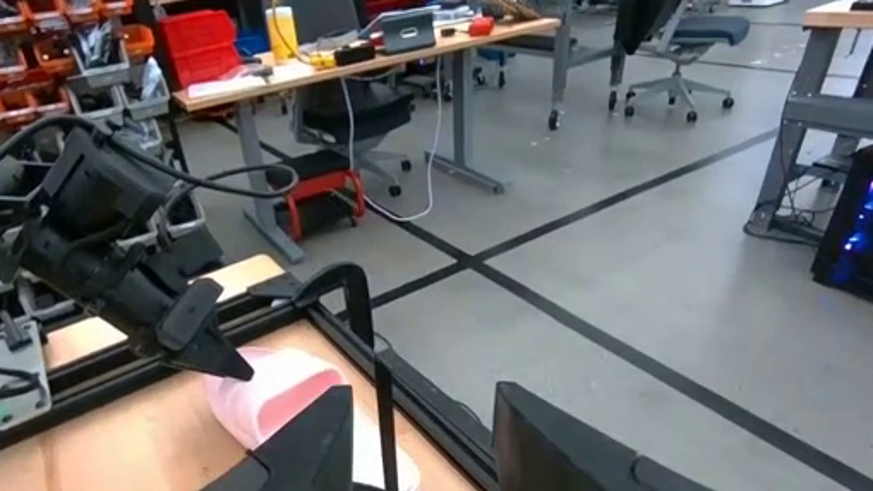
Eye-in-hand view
| sideways alignment to the pink slide | left: 4 inches |
| the pink slide along-axis distance ahead of gripper | 13 inches |
